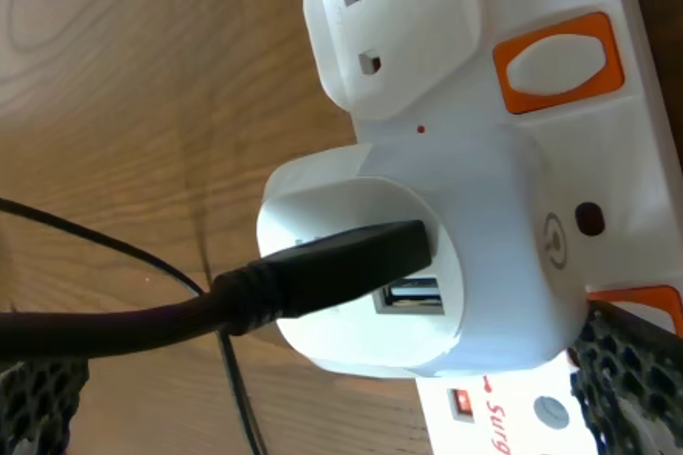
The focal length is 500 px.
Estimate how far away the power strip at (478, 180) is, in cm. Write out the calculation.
Real span: about 8.8 cm
Edges: (259, 237), (669, 132)
Span in the image = sqrt((669 - 259)^2 + (237 - 132)^2) = 423 px
Distance from the camera = focal length * real span / span in the image = 500 * 8.8 / 423 = 10.4 cm
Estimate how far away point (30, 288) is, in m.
0.480
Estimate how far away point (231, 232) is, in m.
0.228
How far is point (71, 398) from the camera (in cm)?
10.0
